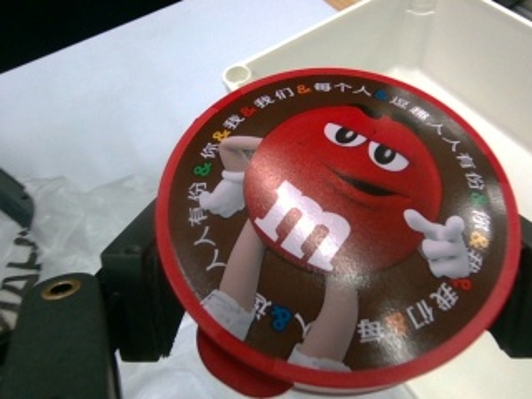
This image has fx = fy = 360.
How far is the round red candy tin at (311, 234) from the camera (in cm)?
7.2
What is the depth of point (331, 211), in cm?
7.1
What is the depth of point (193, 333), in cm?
22.9
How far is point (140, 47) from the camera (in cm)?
40.5
